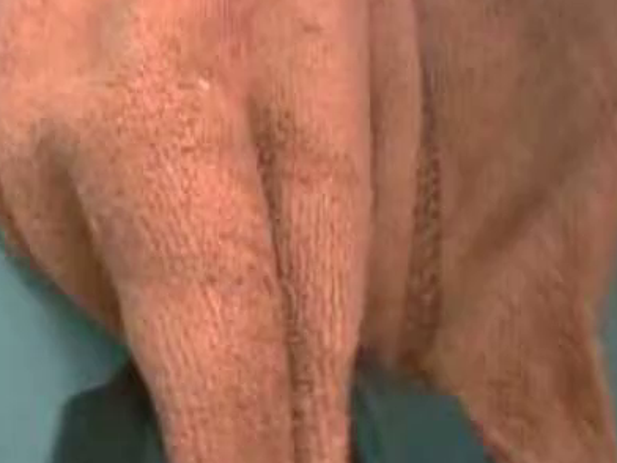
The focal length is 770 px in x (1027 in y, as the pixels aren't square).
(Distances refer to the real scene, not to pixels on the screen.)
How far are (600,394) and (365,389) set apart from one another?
4.1 cm

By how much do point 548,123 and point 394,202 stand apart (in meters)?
0.039

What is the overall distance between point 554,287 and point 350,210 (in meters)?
0.040

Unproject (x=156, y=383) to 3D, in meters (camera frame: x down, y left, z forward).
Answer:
(0.016, 0.021, 0.103)

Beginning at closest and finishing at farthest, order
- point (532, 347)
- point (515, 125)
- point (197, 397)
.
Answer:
point (197, 397) → point (532, 347) → point (515, 125)

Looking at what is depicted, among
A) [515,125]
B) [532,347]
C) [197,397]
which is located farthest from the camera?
[515,125]

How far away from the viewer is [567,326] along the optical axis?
0.134m

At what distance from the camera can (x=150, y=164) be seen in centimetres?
11.1

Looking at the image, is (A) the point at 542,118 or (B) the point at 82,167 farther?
(A) the point at 542,118

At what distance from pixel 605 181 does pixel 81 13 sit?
3.88 inches

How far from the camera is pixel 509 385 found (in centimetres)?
12.8

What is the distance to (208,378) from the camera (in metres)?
0.101

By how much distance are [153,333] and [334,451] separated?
28 millimetres

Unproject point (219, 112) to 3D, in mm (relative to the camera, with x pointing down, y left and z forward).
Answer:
(-13, 14, 117)

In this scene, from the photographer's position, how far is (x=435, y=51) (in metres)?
0.176

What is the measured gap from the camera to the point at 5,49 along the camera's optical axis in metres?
0.143

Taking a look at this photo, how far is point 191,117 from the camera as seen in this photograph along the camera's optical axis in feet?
0.375

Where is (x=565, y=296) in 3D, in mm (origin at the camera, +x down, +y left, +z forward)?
(9, -42, 137)

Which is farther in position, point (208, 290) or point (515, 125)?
point (515, 125)

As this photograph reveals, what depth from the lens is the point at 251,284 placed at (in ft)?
0.354

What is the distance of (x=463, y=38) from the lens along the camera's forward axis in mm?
179

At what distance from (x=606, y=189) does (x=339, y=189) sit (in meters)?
0.056

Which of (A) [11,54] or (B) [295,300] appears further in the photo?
(A) [11,54]
